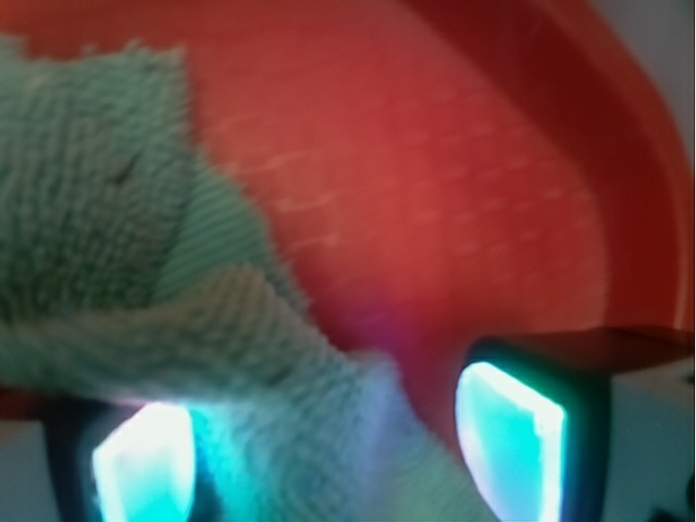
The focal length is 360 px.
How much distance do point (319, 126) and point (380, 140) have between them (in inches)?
0.56

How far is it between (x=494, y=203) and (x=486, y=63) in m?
0.033

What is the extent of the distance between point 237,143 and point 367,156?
0.028 metres

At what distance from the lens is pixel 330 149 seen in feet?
0.260

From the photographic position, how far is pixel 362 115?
0.080m

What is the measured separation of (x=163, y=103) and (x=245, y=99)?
1.7 centimetres

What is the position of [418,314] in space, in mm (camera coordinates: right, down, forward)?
(21, 11, 84)

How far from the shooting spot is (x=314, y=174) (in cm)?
7.9

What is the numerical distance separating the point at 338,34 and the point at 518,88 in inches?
1.77

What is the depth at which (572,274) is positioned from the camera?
9.0cm

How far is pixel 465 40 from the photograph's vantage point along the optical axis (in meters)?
0.078

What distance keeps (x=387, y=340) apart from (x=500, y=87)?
0.217 ft

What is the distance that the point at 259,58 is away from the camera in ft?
0.246

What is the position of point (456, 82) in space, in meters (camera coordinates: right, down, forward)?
(0.029, -0.043, 0.081)

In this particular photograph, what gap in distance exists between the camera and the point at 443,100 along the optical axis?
0.268ft

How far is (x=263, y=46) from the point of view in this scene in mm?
75

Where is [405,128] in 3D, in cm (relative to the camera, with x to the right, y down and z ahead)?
(1.7, -3.1, 8.1)

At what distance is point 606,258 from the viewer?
9.0 centimetres
